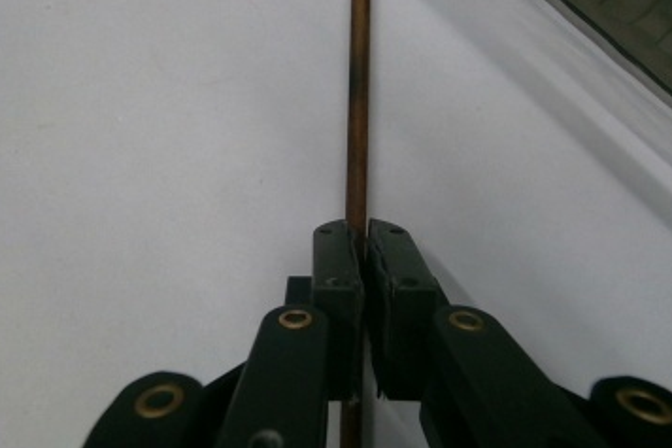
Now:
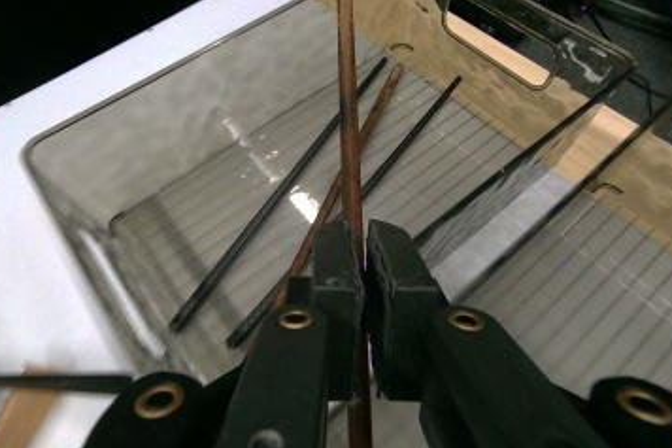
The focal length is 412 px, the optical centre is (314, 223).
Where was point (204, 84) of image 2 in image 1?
out of view
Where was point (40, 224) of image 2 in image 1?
out of view
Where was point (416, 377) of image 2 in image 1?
on the gripper
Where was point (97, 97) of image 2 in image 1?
out of view
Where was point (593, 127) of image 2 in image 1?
out of view
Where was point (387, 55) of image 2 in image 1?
out of view
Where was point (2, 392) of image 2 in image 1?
out of view
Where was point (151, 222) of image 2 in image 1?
out of view
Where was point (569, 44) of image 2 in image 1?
out of view
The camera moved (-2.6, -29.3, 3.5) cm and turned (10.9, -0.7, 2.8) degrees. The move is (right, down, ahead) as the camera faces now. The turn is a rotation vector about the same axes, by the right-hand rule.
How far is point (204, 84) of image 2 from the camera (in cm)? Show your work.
In image 1: out of view, so can't triangulate
Depth by eye ≈ 23.6 cm
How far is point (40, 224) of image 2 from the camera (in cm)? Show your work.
In image 1: out of view, so can't triangulate
Depth by eye ≈ 26.5 cm
